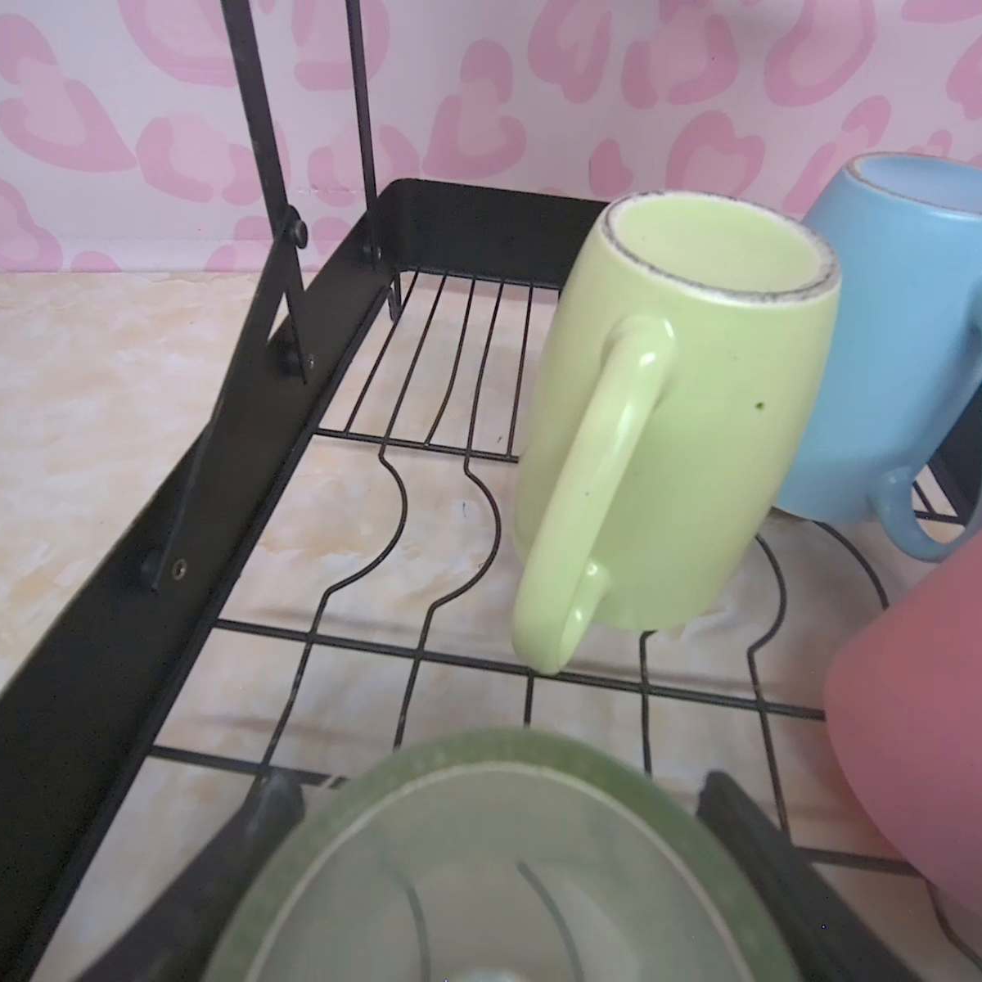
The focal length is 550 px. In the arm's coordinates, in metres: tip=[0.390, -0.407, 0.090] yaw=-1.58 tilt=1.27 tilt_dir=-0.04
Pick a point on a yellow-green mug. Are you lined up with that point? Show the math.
Yellow-green mug: pixel (665, 426)
Going straight down, the gripper lands at: (468, 908)
Offset right in the image ≈ 0.036 m
Offset up in the image ≈ 0.068 m
Image right, in the arm's axes = (cos(yaw), sin(yaw)) = (cos(-1.58), sin(-1.58)) = (-0.009, -1.000)
Image up, in the arm's axes = (-sin(yaw), cos(yaw)) = (1.000, -0.009)
Move = offset right × image right + offset up × image up = 0.036 × (-0.009, -1.000) + 0.068 × (1.000, -0.009) = (0.068, -0.037) m
Target = tip + move = (0.390, -0.407) + (0.068, -0.037) = (0.458, -0.444) m
Length of the move = √(0.068² + (-0.037)²) = 0.077 m
Lined up (within 0.02 m)? 0.077 ≥ 0.02, so no
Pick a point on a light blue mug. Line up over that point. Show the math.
Light blue mug: pixel (920, 340)
Going straight down, the gripper lands at: (468, 908)
Offset right in the image ≈ 0.127 m
Offset up in the image ≈ 0.116 m
Image right, in the arm's axes = (cos(yaw), sin(yaw)) = (cos(-1.58), sin(-1.58)) = (-0.009, -1.000)
Image up, in the arm's axes = (-sin(yaw), cos(yaw)) = (1.000, -0.009)
Move = offset right × image right + offset up × image up = 0.127 × (-0.009, -1.000) + 0.116 × (1.000, -0.009) = (0.115, -0.128) m
Target = tip + move = (0.390, -0.407) + (0.115, -0.128) = (0.505, -0.535) m
Length of the move = √(0.115² + (-0.128)²) = 0.172 m
Lined up already (within 0.02 m)? 0.172 ≥ 0.02, so no
